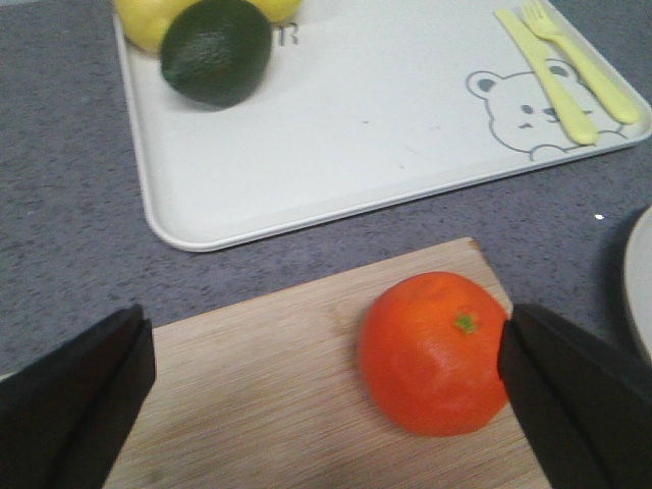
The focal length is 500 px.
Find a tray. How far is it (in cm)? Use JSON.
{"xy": [372, 112], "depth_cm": 37.7}
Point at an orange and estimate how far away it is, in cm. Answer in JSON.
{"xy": [431, 333], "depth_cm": 21.2}
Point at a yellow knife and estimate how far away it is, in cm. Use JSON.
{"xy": [578, 126], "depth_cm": 37.6}
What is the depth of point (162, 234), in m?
0.287
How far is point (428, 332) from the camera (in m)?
0.212
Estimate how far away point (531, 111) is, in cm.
39.1
